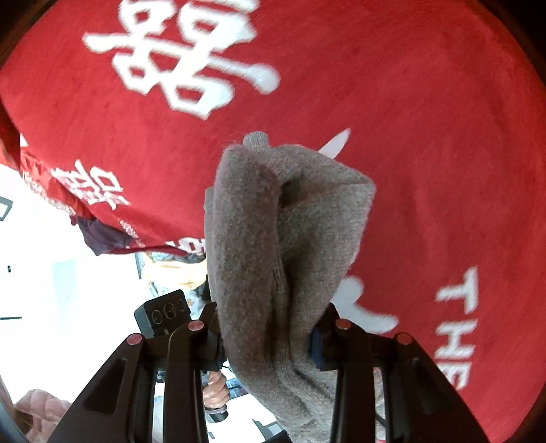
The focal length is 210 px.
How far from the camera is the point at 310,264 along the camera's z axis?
0.086m

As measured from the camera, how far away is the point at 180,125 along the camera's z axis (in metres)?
0.225

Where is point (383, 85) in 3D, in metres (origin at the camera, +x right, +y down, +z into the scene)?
(0.101, -0.131, 0.132)

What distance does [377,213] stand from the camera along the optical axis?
0.164 meters

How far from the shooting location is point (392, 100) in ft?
0.424

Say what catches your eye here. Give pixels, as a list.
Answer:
- garment (273,239)

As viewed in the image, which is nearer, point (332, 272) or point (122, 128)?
point (332, 272)

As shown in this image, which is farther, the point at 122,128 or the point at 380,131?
the point at 122,128

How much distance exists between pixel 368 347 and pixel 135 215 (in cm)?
67.7

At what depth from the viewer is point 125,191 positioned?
0.405 m

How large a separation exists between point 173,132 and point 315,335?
0.909 feet

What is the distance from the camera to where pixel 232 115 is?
21.7 centimetres

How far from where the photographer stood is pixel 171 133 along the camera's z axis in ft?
0.781

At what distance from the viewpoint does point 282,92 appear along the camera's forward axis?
0.188m

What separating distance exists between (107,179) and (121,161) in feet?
0.334

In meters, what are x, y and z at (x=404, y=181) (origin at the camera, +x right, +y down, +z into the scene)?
(0.105, -0.040, 0.136)

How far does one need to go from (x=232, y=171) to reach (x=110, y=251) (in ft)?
3.322
